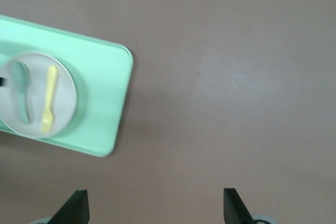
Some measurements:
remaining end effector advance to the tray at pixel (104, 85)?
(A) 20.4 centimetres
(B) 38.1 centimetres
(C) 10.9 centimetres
B
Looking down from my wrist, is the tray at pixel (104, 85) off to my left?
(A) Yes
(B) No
A
